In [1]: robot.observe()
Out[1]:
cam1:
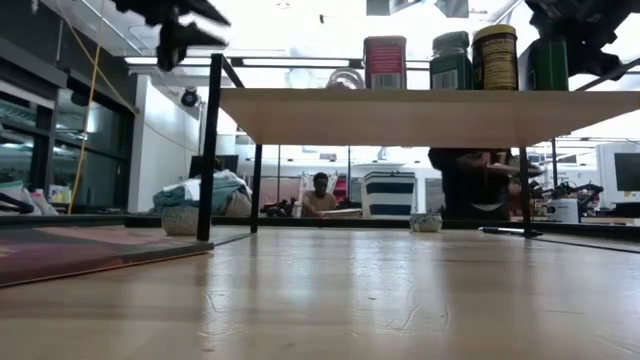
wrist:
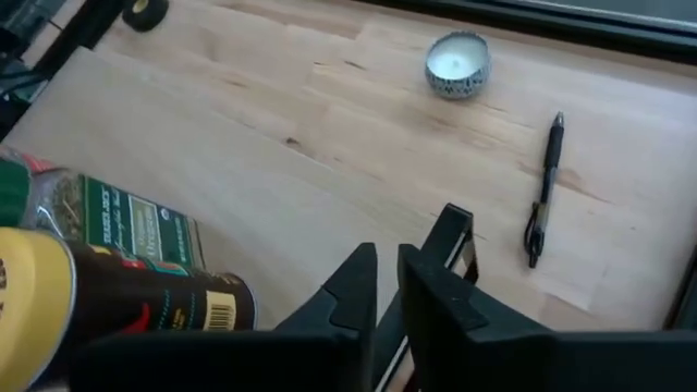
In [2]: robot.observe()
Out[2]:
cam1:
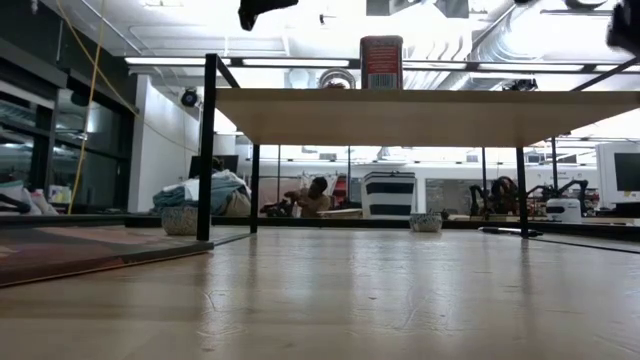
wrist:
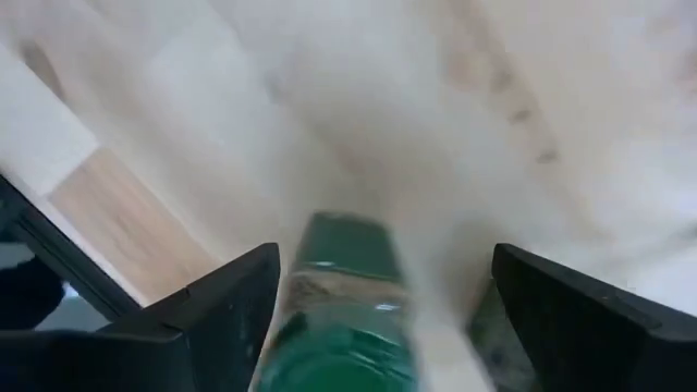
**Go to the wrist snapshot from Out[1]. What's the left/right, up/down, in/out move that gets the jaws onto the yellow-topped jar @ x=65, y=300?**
93 mm left, 7 mm down, 13 mm back

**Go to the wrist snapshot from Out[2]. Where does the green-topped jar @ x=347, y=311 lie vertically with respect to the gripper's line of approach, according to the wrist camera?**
9 mm down

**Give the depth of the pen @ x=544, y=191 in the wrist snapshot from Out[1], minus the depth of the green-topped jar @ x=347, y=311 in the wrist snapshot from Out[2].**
201 mm

